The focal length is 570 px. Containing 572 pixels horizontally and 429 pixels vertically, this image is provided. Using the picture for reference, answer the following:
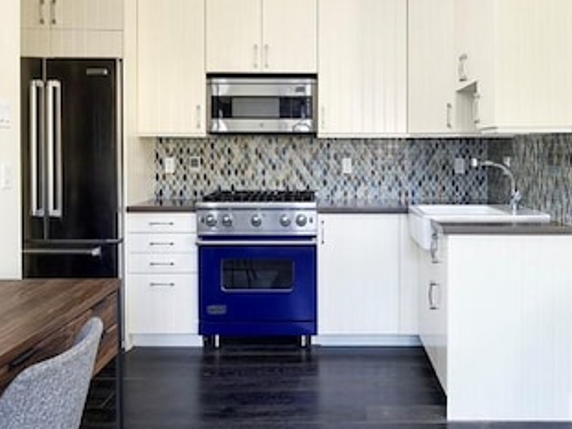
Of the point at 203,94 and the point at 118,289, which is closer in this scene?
the point at 118,289

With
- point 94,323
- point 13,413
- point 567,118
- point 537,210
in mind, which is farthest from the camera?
point 537,210

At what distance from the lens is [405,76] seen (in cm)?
378

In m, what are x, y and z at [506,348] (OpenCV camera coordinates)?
(1.03, 0.62, 2.72)

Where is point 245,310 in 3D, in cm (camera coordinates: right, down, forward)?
(-25, 59, 373)

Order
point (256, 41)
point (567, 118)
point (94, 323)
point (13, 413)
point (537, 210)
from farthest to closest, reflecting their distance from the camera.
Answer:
point (256, 41) → point (537, 210) → point (567, 118) → point (94, 323) → point (13, 413)

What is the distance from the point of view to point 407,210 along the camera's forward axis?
11.9ft

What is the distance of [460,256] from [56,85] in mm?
2551

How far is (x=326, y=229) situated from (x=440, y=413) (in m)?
1.31

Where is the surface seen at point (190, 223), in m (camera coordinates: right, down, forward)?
(-0.61, 0.05, 3.73)

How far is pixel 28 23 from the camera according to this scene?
3519 millimetres

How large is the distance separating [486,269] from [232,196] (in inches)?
72.5

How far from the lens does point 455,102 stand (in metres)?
3.64

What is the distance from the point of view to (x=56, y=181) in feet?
11.5

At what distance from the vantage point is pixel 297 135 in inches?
160

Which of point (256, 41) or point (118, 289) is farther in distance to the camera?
point (256, 41)

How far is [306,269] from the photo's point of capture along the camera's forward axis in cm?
369

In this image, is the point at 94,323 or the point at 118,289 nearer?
the point at 94,323

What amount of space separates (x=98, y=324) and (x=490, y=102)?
6.74ft

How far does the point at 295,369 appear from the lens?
3432mm

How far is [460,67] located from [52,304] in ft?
8.66

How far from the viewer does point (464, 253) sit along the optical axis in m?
2.67

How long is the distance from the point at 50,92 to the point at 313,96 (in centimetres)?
165
